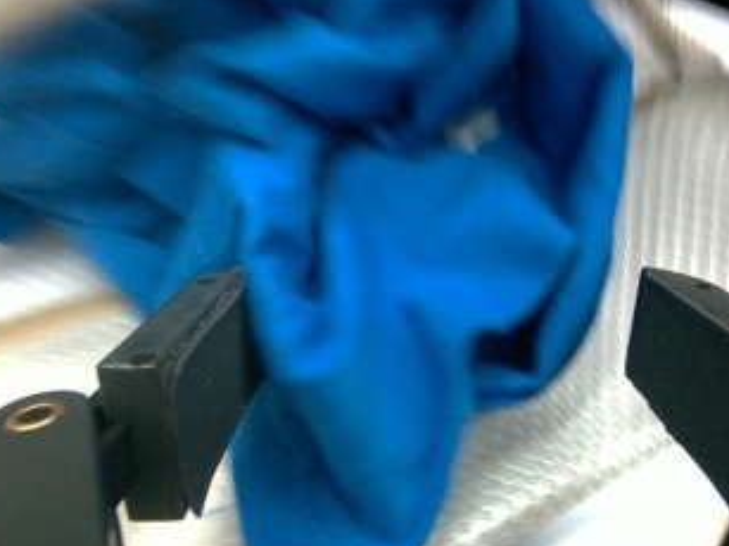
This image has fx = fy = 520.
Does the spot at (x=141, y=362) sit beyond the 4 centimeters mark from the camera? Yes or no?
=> yes
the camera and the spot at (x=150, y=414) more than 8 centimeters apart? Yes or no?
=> no
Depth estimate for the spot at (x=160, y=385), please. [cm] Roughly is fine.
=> The camera is 6 centimeters from the spot at (x=160, y=385).
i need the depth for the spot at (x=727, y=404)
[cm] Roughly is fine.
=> I'd say 7 centimeters.
